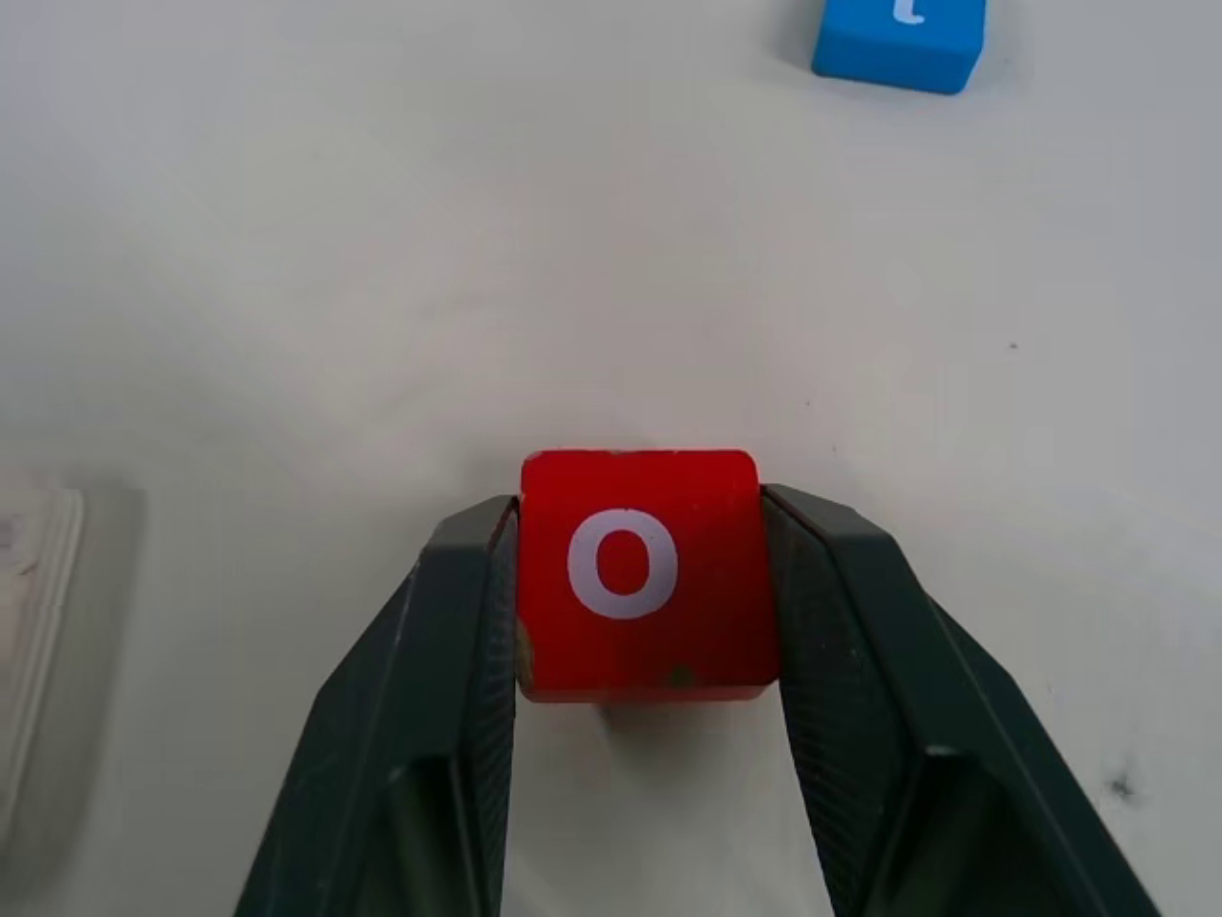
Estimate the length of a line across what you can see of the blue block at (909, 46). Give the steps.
Actual size ≈ 2.9 cm
Endpoints: (818, 46), (982, 46)
Size in the image = 982 − 818 = 164 px
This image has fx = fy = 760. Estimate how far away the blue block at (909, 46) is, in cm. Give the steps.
Distance from the camera = focal length × actual size ÷ size in the image = 760 × 2.9 ÷ 164 = 13.4 cm
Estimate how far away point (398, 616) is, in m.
0.07
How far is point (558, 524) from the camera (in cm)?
9.6
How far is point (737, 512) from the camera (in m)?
0.10
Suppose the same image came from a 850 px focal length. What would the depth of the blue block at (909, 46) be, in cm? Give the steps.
Distance from the camera = focal length × actual size ÷ size in the image = 850 × 2.9 ÷ 164 = 15.0 cm
